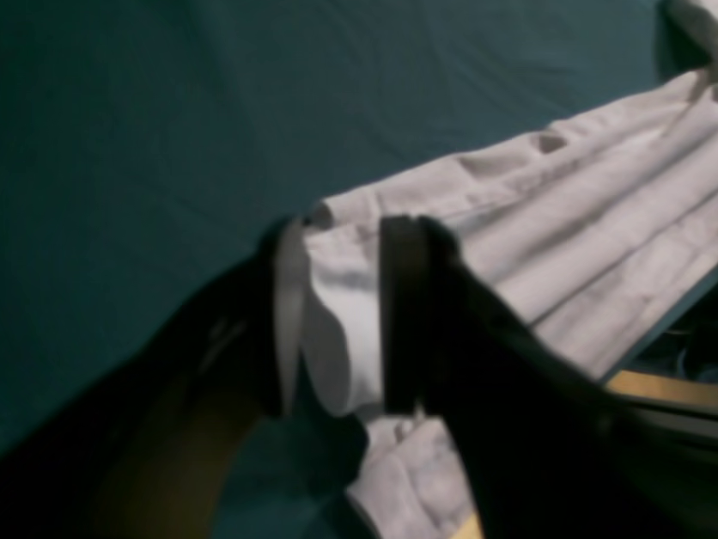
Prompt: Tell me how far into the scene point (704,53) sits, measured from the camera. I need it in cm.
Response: Roughly 44.0 cm.

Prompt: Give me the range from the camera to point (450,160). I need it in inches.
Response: I'd say 10.7 in.

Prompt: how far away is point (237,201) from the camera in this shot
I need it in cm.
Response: It's roughly 21.9 cm from the lens.

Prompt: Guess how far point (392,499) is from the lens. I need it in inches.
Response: Roughly 8.8 in.

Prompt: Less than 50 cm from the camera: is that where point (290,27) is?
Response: yes

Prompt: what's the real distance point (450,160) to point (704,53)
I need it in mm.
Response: It comes to 347 mm.

